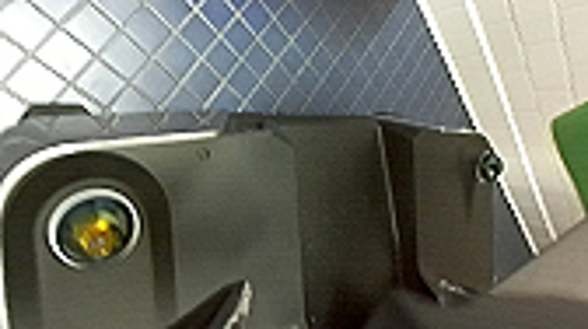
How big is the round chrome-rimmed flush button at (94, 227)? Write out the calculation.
Physical span ≈ 4.7 cm
Edges: (94, 190), (94, 260)
Span in pixels = 260 - 190 = 70 px
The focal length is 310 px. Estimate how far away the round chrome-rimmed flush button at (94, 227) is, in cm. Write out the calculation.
Depth = focal length · physical span / span in pixels = 310 · 4.7 / 70 = 20.8 cm
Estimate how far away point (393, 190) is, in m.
0.44
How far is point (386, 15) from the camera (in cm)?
72.7
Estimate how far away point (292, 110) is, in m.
0.61
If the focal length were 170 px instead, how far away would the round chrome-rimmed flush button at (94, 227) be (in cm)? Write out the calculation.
Depth = focal length · physical span / span in pixels = 170 · 4.7 / 70 = 11.4 cm
